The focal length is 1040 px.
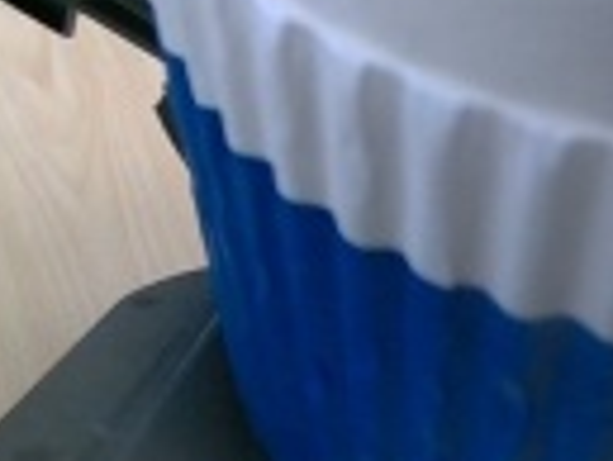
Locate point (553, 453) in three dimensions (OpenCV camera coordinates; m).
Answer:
(0.014, 0.012, 0.055)

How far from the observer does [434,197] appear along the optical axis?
0.048m

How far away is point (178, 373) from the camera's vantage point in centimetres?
7.8

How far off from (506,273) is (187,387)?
1.45 inches

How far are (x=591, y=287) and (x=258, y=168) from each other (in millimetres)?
19

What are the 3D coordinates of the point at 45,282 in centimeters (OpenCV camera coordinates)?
(-8.9, 1.9, 38.7)

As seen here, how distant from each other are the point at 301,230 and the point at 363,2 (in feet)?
0.051

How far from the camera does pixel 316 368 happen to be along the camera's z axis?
0.207 feet

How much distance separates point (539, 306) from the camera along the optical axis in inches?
1.93

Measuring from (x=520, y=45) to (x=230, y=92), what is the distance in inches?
0.69

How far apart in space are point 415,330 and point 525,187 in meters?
0.013

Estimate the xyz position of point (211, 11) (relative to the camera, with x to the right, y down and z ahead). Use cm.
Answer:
(-0.4, -1.0, 5.2)

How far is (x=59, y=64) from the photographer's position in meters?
0.469

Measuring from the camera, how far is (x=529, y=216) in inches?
1.80

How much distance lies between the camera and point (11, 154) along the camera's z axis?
17.27 inches

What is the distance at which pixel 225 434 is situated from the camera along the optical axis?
8.4 cm

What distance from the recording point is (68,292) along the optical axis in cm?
38.1
